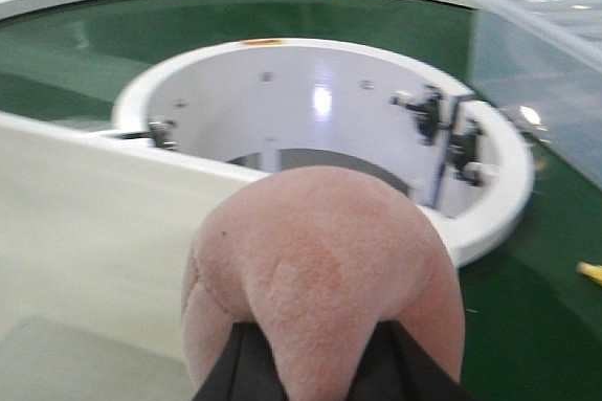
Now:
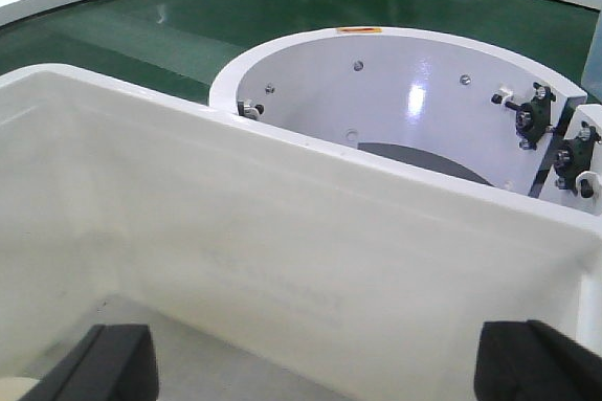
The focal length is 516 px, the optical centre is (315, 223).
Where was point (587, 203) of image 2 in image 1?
[479, 191]
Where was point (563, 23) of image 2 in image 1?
[454, 26]
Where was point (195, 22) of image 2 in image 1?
[101, 41]
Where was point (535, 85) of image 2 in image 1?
[427, 86]
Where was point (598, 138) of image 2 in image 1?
[480, 132]
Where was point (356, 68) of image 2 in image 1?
[264, 79]
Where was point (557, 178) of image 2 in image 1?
[453, 171]
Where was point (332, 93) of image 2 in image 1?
[244, 104]
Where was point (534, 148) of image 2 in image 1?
[432, 144]
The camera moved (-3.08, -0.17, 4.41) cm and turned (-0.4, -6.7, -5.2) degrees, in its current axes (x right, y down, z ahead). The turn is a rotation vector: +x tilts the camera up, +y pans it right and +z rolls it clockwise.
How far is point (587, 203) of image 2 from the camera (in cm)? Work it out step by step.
Match in image 1: (479, 191)
Lens distortion: small
Without the rotation = (479, 191) rotated by (0.4, 6.7, 5.2) degrees = (551, 204)
Disparity in x = 551 - 587 = -36 px
Pixels from centre = 551 - 315 = 236 px
Depth = (focal length * move right - pixels from centre * move ahead) / disparity = (516 * (-3.08) - 236 * 4.41) / (-36) = (-1589.28 - 1040.76) / (-36) = -2630.04 / (-36) = 73.1 cm
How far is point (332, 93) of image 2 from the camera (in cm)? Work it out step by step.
Match in image 1: (244, 104)
Lens distortion: small
Without the rotation = (244, 104) rotated by (0.4, 6.7, 5.2) degrees = (316, 98)
Disparity in x = 316 - 332 = -16 px
Pixels from centre = 316 - 315 = 1 px
Depth = (focal length * move right - pixels from centre * move ahead) / disparity = (516 * (-3.08) - 1 * 4.41) / (-16) = (-1589.28 - 4.41) / (-16) = -1593.69 / (-16) = 99.6 cm
